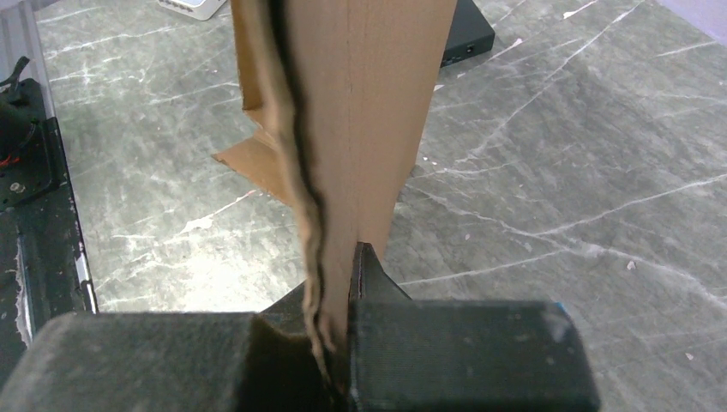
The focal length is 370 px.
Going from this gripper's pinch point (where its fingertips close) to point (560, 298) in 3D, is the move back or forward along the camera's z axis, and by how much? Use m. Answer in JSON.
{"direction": "forward", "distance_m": 0.168}

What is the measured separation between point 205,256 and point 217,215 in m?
0.045

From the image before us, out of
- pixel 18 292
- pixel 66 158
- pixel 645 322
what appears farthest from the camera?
pixel 66 158

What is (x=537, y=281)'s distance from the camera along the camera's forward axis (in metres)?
0.325

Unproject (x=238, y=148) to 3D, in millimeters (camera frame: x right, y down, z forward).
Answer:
(-149, -64, 420)

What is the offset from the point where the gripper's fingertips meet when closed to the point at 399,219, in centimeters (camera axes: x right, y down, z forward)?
(3.4, -0.4, 21.6)

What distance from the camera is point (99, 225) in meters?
0.408

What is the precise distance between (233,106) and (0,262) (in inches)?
11.85

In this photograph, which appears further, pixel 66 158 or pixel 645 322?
pixel 66 158

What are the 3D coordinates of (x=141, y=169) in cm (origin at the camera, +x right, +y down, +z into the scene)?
(-26.8, -4.1, 43.2)

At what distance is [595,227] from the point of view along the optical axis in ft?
1.108

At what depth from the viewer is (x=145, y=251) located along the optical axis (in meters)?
0.387

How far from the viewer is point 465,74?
1.399 feet

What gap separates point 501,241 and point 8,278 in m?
0.508

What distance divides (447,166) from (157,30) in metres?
0.463

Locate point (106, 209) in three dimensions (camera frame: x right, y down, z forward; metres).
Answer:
(-0.296, 0.006, 0.414)

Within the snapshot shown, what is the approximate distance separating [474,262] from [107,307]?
0.361 meters

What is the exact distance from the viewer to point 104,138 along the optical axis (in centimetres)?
45.8

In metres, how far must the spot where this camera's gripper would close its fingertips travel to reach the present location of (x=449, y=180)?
0.245

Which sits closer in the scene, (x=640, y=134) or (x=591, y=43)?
(x=640, y=134)

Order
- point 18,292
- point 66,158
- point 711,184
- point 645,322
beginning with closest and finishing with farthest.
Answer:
point 645,322, point 711,184, point 18,292, point 66,158

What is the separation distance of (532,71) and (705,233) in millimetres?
228

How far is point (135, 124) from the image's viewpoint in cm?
46.0

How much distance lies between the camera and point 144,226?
1.310 ft

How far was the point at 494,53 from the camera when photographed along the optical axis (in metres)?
0.434

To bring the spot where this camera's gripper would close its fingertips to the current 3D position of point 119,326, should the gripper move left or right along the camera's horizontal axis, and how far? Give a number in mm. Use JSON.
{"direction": "left", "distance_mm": 17}
